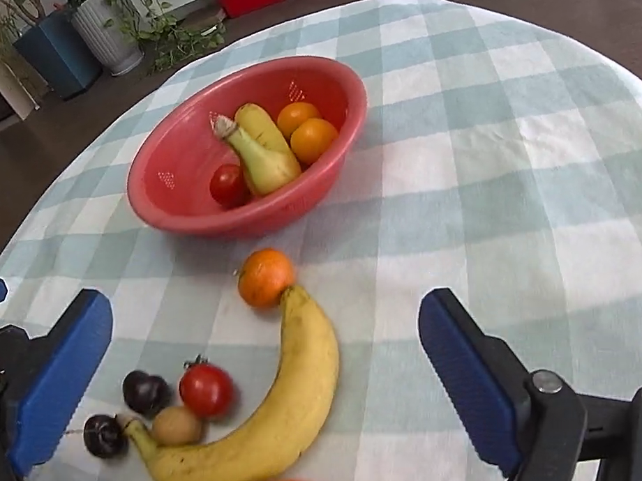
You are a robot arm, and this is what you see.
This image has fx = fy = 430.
Edge to edge, how wide is the orange @ [268, 273]?
[A] 36mm [B] 23mm
[A]
closer one? the orange @ [268, 273] / the long yellow banana @ [291, 415]
[A] the long yellow banana [B] the orange
[A]
How far is the red plastic colander bowl @ [178, 157] from me, looking through this camera?
[A] 218mm [B] 374mm [C] 640mm
[B]
